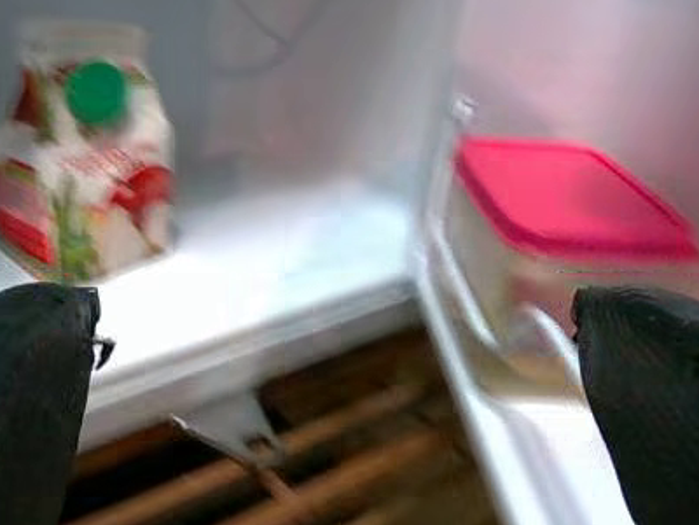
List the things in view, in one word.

Carton, container, shelves, gripper

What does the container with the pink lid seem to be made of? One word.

Plastic

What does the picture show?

A blurry view between two black gripper fingers shows a carton with a green cap on a white shelf and a pink-lidded container to the right.

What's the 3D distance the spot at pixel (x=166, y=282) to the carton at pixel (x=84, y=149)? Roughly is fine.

8 centimetres

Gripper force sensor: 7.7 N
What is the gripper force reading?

The gripper force reading is 7.7 N.

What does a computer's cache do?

A cache keeps frequently used data close at hand so the computer can get it faster.

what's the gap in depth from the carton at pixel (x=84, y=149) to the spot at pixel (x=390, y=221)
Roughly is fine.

13 centimetres

